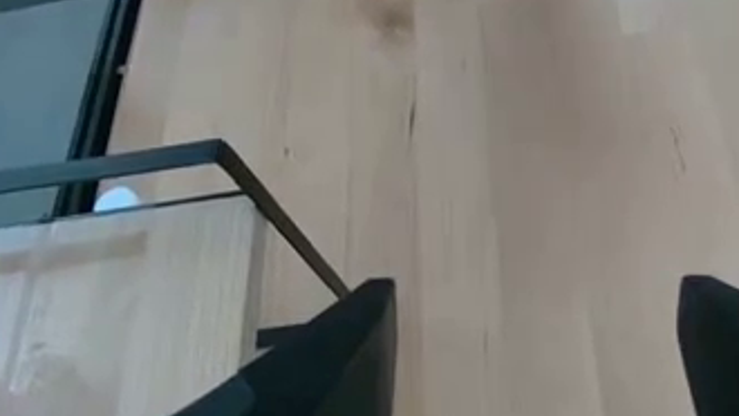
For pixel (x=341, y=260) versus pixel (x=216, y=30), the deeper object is pixel (x=216, y=30).
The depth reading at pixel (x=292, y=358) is 7.8 centimeters.
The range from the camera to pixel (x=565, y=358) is 37.8 centimeters.
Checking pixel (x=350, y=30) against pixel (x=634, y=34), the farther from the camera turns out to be pixel (x=350, y=30).
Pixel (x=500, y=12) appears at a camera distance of 50.4 centimeters.
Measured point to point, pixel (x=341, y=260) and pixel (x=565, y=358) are 15.0 centimeters apart.
